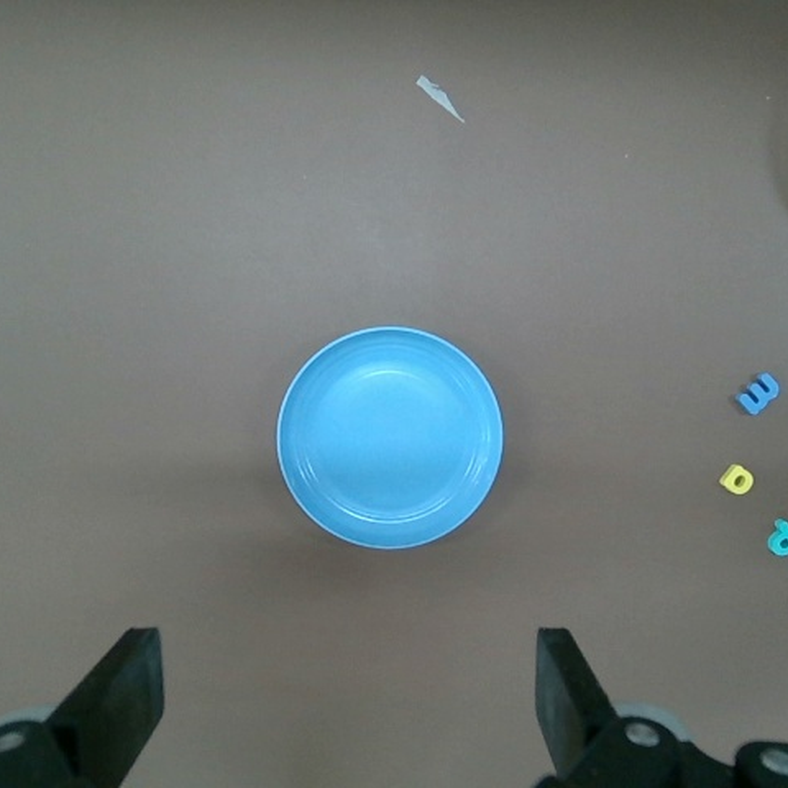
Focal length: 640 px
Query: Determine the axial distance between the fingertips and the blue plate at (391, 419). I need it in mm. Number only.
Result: 415
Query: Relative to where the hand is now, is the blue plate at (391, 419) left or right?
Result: right
